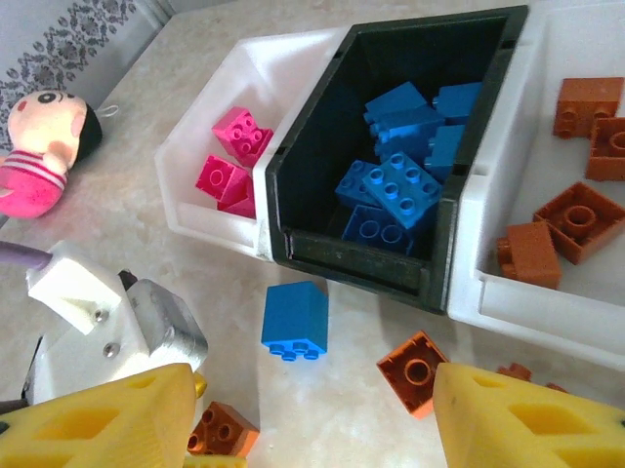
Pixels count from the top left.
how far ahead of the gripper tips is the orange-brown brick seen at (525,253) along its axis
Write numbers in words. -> one hundred three millimetres
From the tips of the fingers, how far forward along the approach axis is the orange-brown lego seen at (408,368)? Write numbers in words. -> eighty-three millimetres
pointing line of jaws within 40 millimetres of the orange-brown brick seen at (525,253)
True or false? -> false
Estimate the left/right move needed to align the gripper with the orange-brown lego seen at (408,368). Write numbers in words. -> right: fifty millimetres
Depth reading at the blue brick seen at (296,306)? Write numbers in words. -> two hundred thirty-eight millimetres
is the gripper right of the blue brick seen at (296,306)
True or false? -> true
